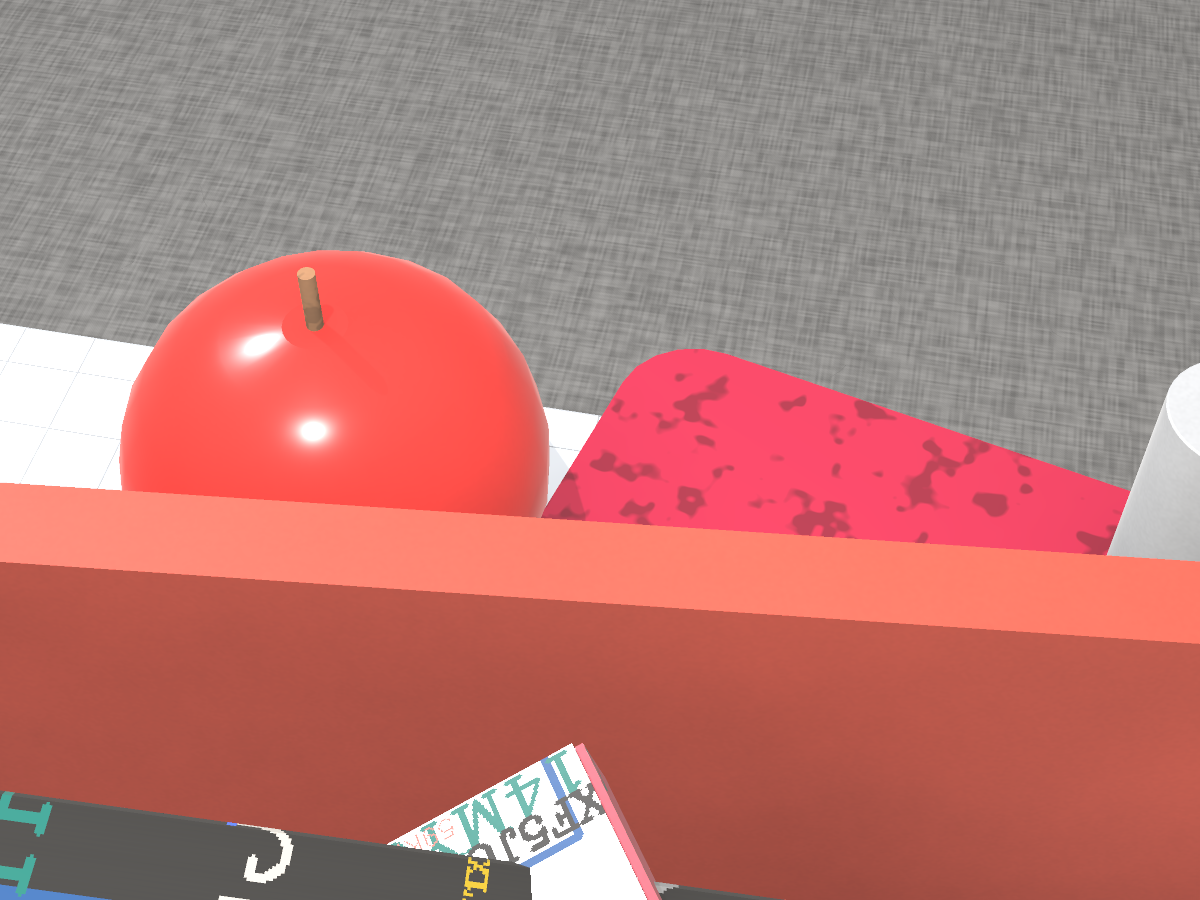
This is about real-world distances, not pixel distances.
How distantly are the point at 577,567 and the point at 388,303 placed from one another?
0.218ft

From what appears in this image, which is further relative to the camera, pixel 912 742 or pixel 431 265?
pixel 431 265

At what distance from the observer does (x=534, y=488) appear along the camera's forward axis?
0.870 ft

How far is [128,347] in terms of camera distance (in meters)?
0.331

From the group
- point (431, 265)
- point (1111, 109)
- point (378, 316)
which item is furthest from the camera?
point (1111, 109)

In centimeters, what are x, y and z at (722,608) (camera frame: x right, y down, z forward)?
(1.4, 1.8, 20.4)

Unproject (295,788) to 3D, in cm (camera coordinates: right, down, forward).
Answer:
(-4.2, 4.6, 24.4)

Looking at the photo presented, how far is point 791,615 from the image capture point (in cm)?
20.3

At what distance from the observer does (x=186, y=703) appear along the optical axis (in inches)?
9.02

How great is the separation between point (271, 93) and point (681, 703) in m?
1.600

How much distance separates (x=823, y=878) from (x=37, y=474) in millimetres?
154

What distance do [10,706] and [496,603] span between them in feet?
0.237

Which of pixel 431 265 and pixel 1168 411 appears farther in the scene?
pixel 431 265

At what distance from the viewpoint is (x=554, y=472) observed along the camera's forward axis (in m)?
0.313

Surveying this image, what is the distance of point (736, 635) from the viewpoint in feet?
0.679

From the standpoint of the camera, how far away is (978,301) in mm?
1561

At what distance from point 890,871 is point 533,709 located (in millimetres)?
61

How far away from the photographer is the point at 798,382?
32.6cm

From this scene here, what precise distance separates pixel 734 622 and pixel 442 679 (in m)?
0.039

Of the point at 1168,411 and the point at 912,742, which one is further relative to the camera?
the point at 1168,411

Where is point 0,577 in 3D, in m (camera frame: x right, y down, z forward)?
(-0.071, 0.015, 0.210)

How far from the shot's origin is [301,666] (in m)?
0.220

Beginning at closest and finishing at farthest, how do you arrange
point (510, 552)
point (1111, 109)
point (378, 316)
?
point (510, 552), point (378, 316), point (1111, 109)
